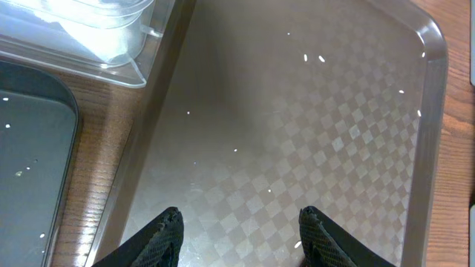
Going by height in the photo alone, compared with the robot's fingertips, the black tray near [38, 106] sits higher.
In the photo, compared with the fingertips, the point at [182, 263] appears lower.
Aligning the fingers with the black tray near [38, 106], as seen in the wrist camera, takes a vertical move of 2.1 centimetres up.
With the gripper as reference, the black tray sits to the left.
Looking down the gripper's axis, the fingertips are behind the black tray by 7.2 centimetres.
